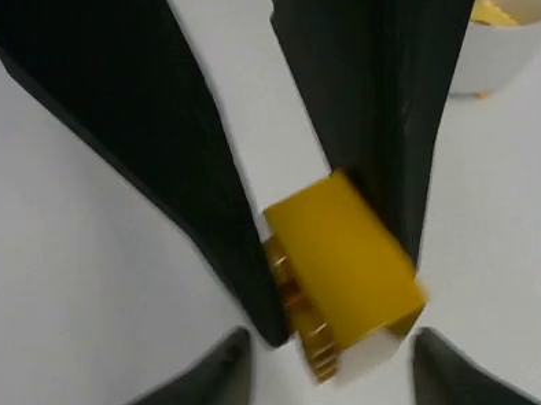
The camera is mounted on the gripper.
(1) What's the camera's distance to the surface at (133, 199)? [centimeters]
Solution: 39.8
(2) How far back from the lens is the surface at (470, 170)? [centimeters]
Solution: 41.7
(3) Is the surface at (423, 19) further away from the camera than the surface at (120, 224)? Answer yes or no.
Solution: no
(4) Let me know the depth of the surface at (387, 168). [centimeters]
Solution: 9.2
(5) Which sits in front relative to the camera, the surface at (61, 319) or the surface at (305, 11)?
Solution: surface at (305, 11)
